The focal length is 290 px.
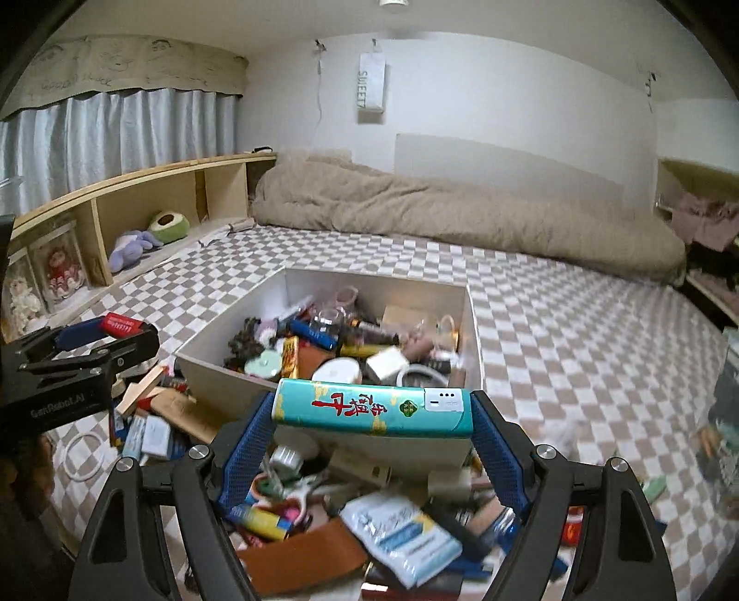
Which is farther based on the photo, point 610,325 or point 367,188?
point 367,188

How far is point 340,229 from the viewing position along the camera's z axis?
3.359 ft

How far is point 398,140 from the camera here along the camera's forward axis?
1.086 m

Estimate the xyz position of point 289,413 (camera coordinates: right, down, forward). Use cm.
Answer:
(-3.1, 3.6, 9.9)

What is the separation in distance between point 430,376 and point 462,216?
78.0cm

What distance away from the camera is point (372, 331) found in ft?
1.233

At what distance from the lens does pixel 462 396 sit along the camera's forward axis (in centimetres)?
10.9

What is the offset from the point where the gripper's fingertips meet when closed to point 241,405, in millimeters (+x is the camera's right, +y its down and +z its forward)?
(-129, 49, 119)

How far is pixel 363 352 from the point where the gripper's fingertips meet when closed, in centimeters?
21.5

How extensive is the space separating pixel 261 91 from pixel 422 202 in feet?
3.522

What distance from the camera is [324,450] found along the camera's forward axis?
0.800ft

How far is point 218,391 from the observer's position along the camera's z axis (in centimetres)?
24.9

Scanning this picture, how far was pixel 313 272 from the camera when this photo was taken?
45.4 centimetres

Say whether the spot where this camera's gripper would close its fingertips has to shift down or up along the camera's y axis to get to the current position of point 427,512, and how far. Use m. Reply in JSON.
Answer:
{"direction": "down", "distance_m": 0.133}

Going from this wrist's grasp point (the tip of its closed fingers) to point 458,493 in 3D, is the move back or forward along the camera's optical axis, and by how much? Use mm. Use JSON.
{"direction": "forward", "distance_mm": 78}

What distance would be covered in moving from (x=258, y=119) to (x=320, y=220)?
79.5 cm

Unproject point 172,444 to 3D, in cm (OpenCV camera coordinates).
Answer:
(-22.7, 14.4, 24.1)

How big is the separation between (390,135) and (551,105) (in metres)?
0.777

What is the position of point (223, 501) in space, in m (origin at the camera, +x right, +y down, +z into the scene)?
(-0.039, 0.048, 0.056)

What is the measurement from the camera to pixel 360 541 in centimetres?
17.6

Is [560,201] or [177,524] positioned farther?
[560,201]

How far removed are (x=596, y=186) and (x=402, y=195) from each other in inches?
37.41

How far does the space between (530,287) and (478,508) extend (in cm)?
61.6

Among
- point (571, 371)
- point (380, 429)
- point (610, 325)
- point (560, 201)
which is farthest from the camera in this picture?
point (560, 201)

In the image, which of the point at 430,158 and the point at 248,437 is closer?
the point at 248,437

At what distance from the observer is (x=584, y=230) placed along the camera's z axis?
2.541ft

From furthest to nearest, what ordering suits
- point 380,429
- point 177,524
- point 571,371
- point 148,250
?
point 148,250, point 571,371, point 177,524, point 380,429
